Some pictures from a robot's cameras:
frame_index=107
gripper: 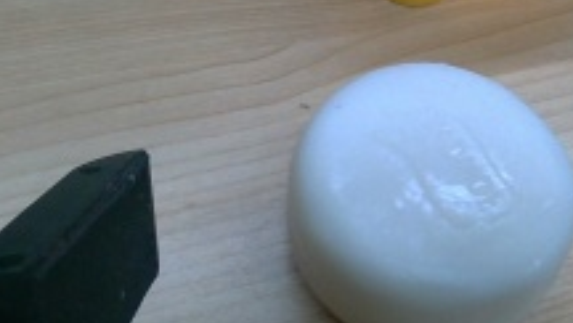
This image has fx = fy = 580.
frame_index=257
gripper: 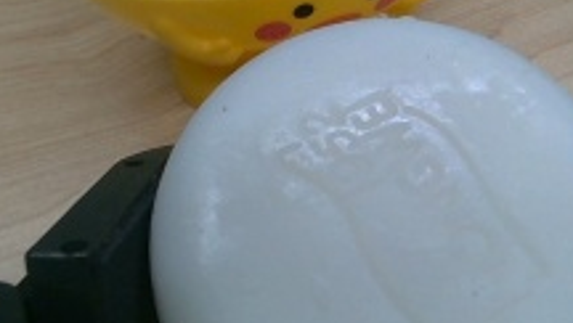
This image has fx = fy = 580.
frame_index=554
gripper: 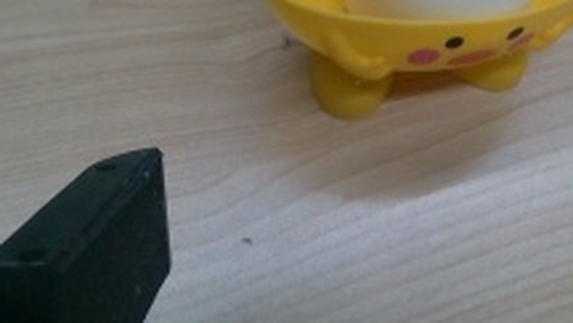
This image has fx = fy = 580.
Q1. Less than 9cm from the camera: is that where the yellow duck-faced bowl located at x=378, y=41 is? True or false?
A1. false

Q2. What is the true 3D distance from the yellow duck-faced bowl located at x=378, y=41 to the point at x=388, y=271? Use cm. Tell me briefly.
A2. About 7.3cm, straight-line.

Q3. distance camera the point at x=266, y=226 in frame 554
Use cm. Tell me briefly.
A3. The point at x=266, y=226 in frame 554 sits about 19.1cm away.

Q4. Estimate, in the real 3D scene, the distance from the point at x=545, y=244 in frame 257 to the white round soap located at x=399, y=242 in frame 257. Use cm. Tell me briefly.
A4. They're about 1.7cm apart.

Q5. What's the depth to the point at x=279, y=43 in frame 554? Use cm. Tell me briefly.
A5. Approximately 23.2cm.

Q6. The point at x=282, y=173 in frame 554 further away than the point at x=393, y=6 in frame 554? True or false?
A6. true

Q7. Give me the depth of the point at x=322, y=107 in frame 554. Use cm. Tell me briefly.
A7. Depth: 21.5cm.

